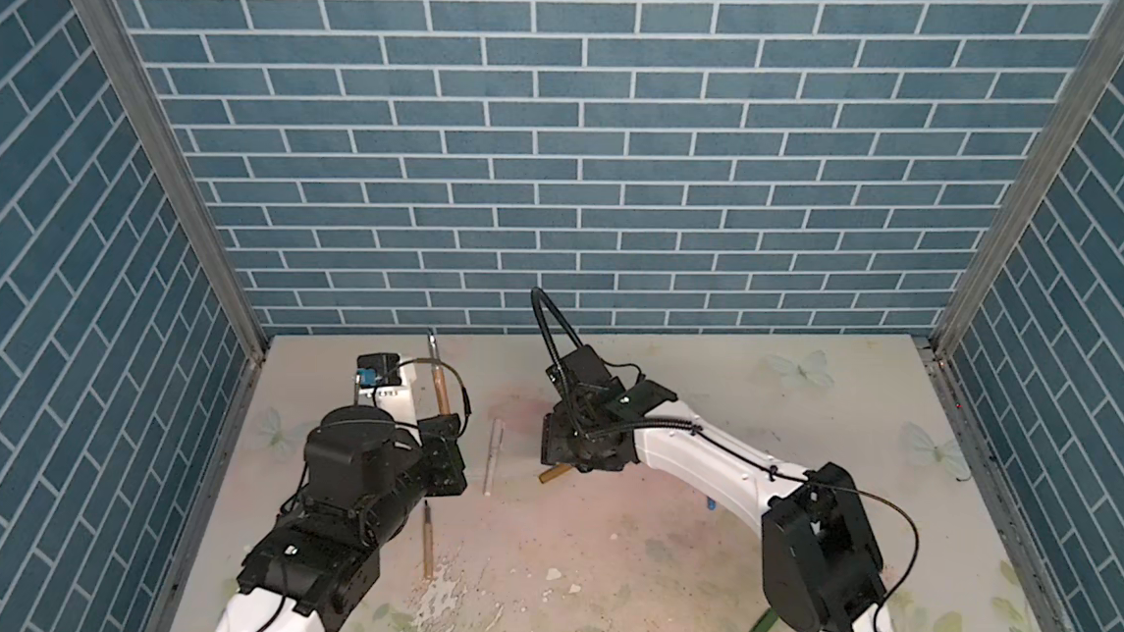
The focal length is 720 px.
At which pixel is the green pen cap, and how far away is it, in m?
(760, 628), 0.911 m
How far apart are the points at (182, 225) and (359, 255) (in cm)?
25.0
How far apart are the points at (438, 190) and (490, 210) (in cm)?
8.0
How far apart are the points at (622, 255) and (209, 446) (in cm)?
71.5
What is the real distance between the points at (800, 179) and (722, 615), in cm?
61.9
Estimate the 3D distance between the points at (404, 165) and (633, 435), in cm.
54.7
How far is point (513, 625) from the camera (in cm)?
92.0
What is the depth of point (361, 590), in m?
0.562
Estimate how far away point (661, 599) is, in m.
0.948
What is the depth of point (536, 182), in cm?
103.8
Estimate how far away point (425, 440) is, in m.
0.665
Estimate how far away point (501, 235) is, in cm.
111.5
